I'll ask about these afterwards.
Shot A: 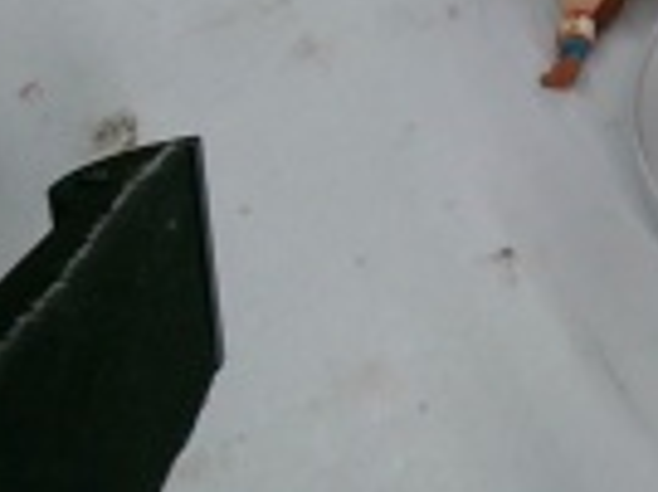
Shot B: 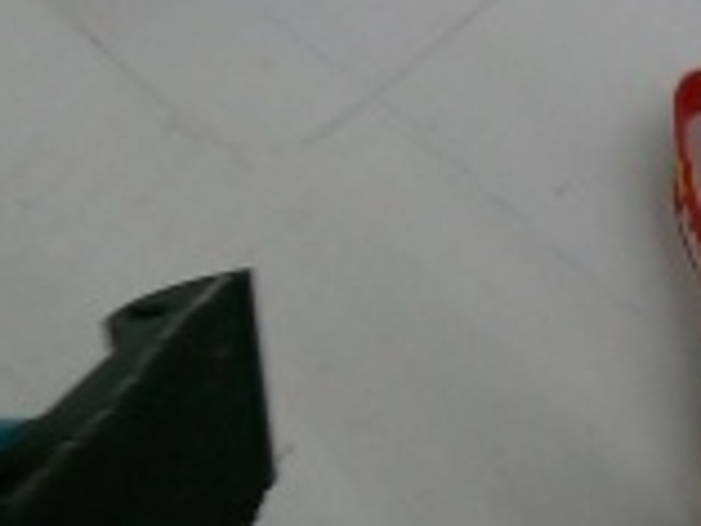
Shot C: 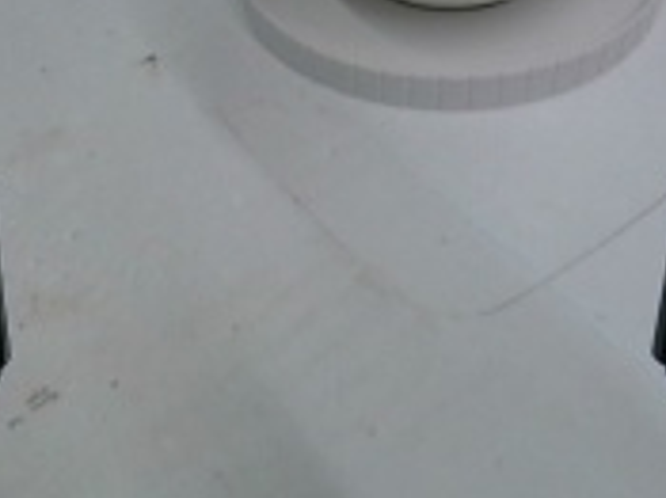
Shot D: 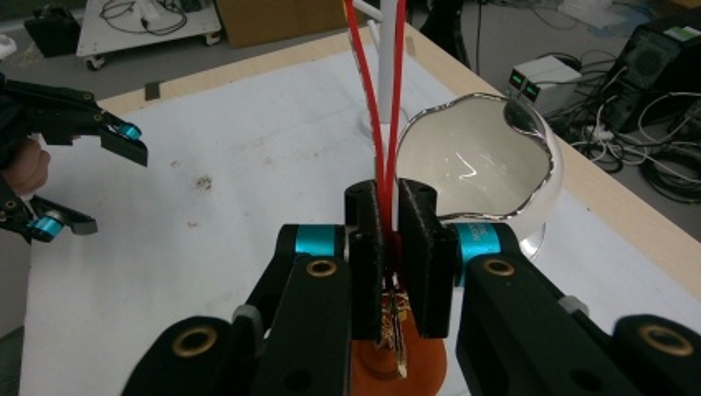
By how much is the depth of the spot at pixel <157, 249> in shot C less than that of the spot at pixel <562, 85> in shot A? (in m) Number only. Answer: 0.075
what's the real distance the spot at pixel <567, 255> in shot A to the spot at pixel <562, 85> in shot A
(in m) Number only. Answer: 0.069
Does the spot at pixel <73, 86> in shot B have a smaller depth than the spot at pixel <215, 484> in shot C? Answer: No
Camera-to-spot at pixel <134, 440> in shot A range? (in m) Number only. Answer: 0.089
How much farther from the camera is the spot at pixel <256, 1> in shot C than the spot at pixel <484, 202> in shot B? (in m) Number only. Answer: 0.078
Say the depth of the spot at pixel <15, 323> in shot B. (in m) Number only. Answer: 0.247
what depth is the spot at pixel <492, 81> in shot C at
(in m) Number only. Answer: 0.283
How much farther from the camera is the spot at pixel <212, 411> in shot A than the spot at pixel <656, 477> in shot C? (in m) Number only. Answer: 0.082
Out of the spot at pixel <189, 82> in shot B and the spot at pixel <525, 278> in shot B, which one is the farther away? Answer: spot at pixel <189, 82> in shot B
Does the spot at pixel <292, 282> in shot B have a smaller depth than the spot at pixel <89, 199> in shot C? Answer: Yes
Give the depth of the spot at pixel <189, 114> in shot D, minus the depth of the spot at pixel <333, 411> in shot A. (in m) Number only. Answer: 0.185
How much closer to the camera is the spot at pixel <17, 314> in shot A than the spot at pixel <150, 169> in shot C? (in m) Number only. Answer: 0.206
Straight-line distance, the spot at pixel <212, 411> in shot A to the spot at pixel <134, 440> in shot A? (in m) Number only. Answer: 0.212
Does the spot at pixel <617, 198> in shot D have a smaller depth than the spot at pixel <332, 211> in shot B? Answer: No
